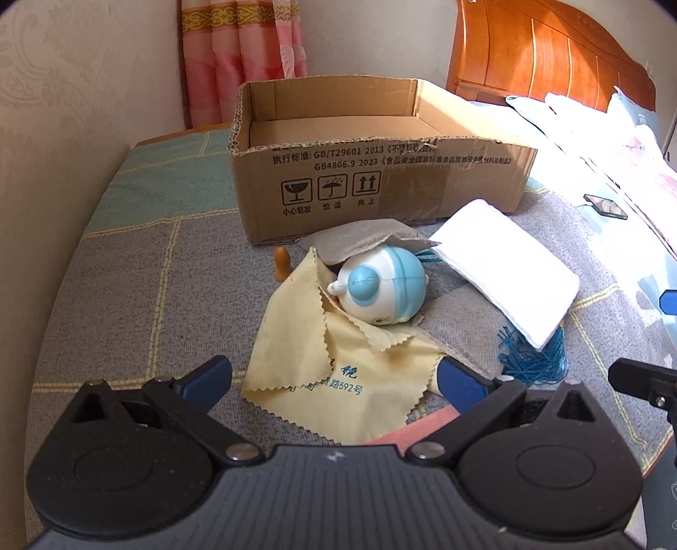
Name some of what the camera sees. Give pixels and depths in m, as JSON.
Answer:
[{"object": "cardboard box", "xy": [381, 169], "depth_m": 0.203}, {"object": "grey cloth", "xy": [359, 241], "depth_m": 0.170}, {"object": "yellow cloth", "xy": [313, 364], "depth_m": 0.164}, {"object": "hard toy ball", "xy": [381, 287], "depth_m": 0.157}]

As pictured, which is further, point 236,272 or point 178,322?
point 236,272

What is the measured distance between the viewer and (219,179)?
0.967 feet

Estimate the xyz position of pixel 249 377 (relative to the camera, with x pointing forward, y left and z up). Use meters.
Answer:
(0.155, 0.045, -0.048)

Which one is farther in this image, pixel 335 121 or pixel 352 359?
pixel 335 121

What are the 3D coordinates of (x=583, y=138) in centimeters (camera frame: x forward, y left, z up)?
(71.6, -82.0, 48.4)

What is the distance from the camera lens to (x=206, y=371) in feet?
0.380

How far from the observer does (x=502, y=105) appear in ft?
3.290

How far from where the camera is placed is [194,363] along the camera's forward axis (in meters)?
0.167

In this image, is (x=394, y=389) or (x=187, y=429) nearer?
(x=187, y=429)

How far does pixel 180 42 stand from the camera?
545 millimetres

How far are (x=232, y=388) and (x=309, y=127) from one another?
1.060 feet

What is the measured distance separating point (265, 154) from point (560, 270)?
0.210 meters

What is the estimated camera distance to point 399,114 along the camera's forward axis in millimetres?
412

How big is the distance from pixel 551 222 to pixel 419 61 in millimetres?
1132

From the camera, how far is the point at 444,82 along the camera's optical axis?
1.095 meters

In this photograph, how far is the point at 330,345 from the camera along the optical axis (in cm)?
17.2

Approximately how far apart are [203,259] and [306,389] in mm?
126
